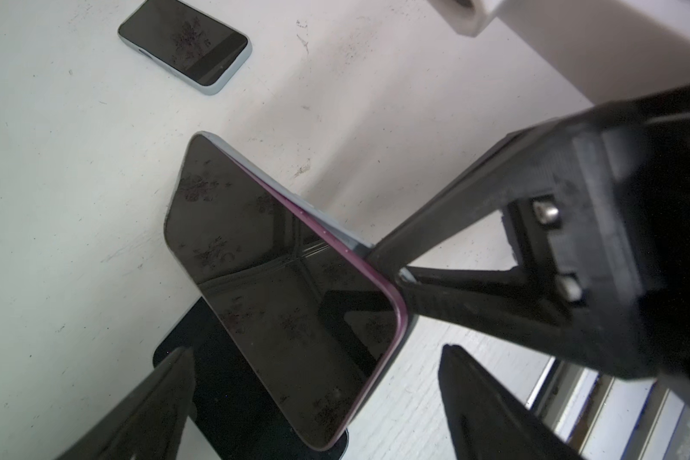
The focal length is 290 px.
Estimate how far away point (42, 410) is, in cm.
22.3
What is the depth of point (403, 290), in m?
0.106
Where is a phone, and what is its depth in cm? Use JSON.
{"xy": [188, 42], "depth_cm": 31.0}
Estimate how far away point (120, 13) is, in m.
0.346
